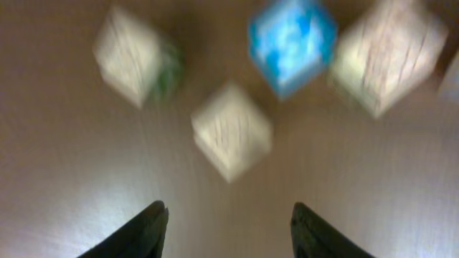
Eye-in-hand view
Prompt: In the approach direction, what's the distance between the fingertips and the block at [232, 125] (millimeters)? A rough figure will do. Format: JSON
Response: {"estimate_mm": 35}

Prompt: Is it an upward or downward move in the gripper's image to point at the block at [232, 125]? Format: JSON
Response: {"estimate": "up"}

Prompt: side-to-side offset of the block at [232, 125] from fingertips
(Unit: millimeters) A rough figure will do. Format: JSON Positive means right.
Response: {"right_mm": 2}

